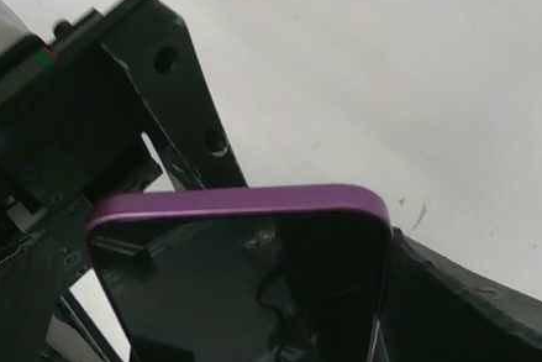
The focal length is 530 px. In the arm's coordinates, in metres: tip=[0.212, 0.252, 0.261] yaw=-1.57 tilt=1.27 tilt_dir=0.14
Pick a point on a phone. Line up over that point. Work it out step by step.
Phone: pixel (242, 269)
Where the gripper would land: (351, 309)
Gap right in the image ≈ 0.015 m (measured parallel to the ground, though from here the point appears left of the landing spot)
Gap up in the image ≈ -0.015 m (measured parallel to the ground, though from here the point appears above the landing spot)
Image right, in the arm's axes = (cos(yaw), sin(yaw)) = (cos(-1.57), sin(-1.57)) = (0.001, -1.000)
Image up, in the arm's axes = (-sin(yaw), cos(yaw)) = (1.000, 0.001)
Move = gap right × image right + gap up × image up = 0.015 × (0.001, -1.000) + (-0.015) × (1.000, 0.001) = (-0.015, -0.015) m
Target = tip + move = (0.212, 0.252) + (-0.015, -0.015) = (0.197, 0.237) m
Length of the move = √((-0.015)² + (-0.015)²) = 0.021 m
Lined up to begin with (within 0.02 m)? 0.021 ≥ 0.02, so no
